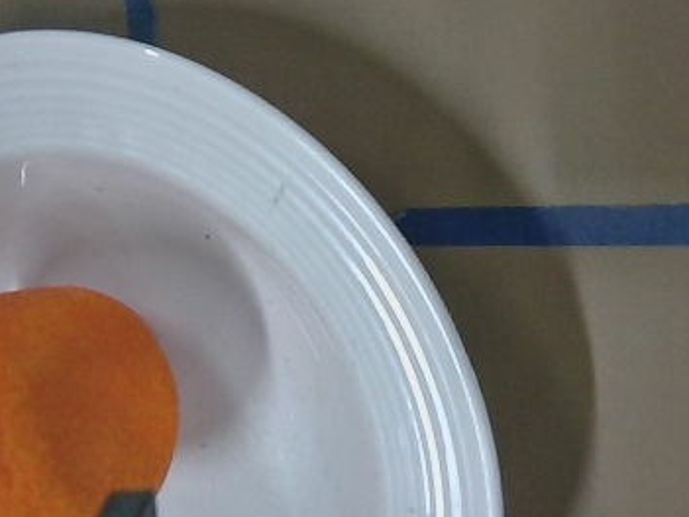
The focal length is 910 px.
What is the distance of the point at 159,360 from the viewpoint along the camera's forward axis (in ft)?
0.807

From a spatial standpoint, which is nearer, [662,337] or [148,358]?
[662,337]

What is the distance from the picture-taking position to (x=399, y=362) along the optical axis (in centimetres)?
20.9

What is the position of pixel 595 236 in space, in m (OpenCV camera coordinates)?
(0.059, -0.005, 0.214)

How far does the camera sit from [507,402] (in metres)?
0.233

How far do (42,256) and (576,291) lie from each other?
0.479 ft

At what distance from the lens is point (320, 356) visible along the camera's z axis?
0.757 ft

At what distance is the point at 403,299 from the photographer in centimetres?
20.2

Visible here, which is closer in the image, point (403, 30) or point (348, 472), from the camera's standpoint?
point (403, 30)

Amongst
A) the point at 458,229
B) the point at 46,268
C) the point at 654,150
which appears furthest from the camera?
the point at 46,268

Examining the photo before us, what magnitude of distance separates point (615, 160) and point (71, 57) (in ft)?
0.425

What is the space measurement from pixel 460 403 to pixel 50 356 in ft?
0.313

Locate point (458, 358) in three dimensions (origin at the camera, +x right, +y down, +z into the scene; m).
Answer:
(0.025, 0.022, 0.201)

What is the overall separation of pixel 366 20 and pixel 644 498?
5.31 inches

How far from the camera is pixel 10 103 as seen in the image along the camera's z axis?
0.227 meters

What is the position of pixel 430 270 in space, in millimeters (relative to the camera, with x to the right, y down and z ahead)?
(22, 3, 231)

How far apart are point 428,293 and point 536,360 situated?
45 mm

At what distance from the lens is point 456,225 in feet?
0.740

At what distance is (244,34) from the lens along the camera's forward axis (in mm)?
233

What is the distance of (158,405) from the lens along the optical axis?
238 millimetres

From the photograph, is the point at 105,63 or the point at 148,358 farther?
the point at 148,358

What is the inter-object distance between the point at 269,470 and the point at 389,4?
0.130 meters

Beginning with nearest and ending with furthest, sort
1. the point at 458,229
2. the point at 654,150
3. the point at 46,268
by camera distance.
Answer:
1. the point at 654,150
2. the point at 458,229
3. the point at 46,268
